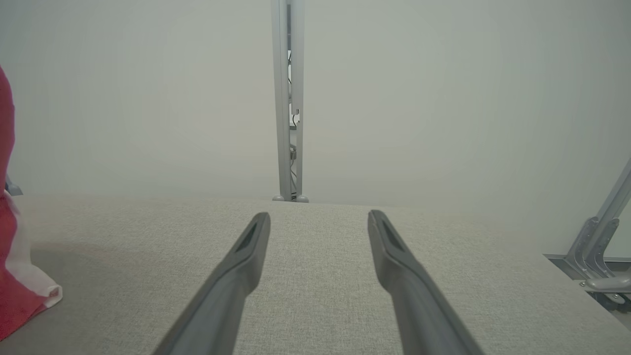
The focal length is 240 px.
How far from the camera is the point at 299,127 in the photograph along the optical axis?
67.9cm

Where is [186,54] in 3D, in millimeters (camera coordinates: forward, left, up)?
(598, 323, 357)

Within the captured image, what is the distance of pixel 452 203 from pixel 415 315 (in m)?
0.80

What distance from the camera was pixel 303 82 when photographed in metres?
0.63

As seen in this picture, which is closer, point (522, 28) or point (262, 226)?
point (262, 226)

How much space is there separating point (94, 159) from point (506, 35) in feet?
3.87

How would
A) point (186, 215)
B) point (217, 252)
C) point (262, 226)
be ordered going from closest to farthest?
1. point (262, 226)
2. point (217, 252)
3. point (186, 215)

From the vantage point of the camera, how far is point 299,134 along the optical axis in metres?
0.69

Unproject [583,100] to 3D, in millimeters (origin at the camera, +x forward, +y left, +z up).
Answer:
(600, -704, 254)

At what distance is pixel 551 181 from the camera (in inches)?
27.54

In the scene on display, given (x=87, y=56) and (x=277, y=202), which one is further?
(x=87, y=56)

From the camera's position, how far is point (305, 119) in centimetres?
66.8

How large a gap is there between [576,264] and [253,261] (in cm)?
116.7

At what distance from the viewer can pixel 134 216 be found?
0.38 metres

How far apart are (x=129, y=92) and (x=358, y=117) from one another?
24.38 inches

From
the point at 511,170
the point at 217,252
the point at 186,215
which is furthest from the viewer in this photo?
the point at 511,170

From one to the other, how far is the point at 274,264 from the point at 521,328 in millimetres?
261

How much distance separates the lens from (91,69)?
24.16 inches

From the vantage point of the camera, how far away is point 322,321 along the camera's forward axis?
0.23 meters

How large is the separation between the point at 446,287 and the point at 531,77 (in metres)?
0.65

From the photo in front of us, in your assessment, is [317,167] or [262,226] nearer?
[262,226]

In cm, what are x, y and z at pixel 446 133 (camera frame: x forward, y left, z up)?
(66.1, -35.8, 17.5)

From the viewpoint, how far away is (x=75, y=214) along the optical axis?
385 mm
